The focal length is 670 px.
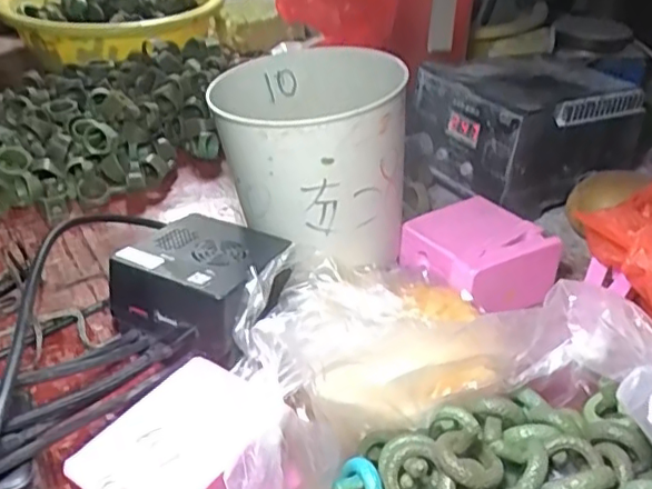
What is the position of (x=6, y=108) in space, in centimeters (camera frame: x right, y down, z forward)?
(-25.8, -11.0, 53.9)

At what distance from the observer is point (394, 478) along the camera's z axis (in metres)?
0.267

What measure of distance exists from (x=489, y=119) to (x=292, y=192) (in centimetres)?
17.8

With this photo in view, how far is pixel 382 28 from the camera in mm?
588

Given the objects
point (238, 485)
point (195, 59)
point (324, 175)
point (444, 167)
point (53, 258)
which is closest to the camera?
point (238, 485)

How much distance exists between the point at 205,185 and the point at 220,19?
314 mm

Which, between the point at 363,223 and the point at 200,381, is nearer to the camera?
the point at 200,381

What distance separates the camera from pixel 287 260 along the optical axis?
35.4 centimetres

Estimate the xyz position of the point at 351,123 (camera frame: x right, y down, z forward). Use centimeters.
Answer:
(1.3, -6.3, 34.9)

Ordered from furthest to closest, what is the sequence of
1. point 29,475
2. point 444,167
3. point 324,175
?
point 444,167, point 324,175, point 29,475

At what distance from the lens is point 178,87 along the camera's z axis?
0.591m

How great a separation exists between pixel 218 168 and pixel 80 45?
0.203m

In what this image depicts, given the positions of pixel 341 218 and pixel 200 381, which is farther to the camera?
pixel 341 218

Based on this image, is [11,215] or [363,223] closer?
[363,223]

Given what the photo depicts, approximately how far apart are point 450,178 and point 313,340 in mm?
294

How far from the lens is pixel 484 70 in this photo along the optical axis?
0.510m

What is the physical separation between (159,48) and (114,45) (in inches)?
1.75

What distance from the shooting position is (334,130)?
34.7 centimetres

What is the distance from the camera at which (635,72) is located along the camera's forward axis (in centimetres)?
68.5

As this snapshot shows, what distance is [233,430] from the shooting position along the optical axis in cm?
24.2

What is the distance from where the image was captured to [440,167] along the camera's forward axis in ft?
1.722

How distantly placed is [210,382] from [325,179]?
0.142 metres

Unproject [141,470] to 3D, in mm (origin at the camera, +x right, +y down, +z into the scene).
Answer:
(-65, 80, 234)
